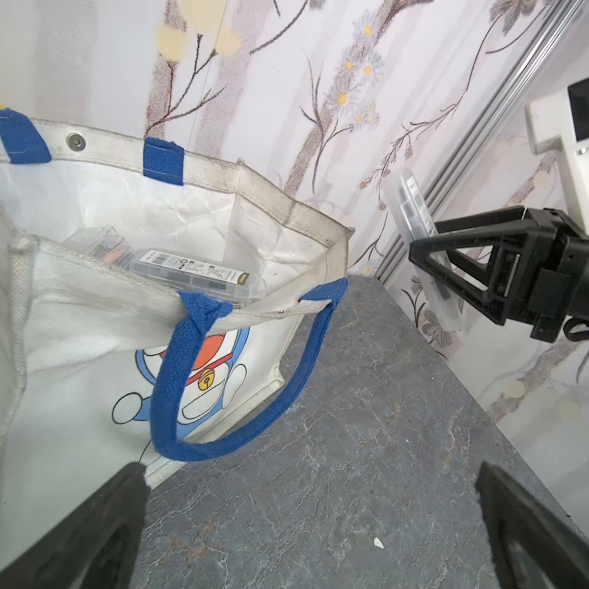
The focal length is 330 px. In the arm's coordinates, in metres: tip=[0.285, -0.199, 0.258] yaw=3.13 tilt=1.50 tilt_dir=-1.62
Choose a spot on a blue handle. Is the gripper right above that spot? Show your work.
Blue handle: pixel (178, 388)
Spot straight below the gripper: below the picture
Offset right in the picture ≈ -0.043 m
Offset up in the picture ≈ 0.076 m
Picture right, in the arm's axes = (cos(yaw), sin(yaw)) = (cos(3.13), sin(3.13)) = (-1.000, 0.012)
Picture up, in the arm's axes = (-sin(yaw), cos(yaw)) = (-0.012, -1.000)
Move = offset right × picture right + offset up × picture up = -0.043 × (-1.000, 0.012) + 0.076 × (-0.012, -1.000) = (0.042, -0.077) m
New position = tip + move = (0.285, -0.199) + (0.042, -0.077) = (0.327, -0.276) m
Distance to move = √(0.042² + (-0.077)²) = 0.088 m
Lined up (within 0.02 m)? 0.088 ≥ 0.02, so no
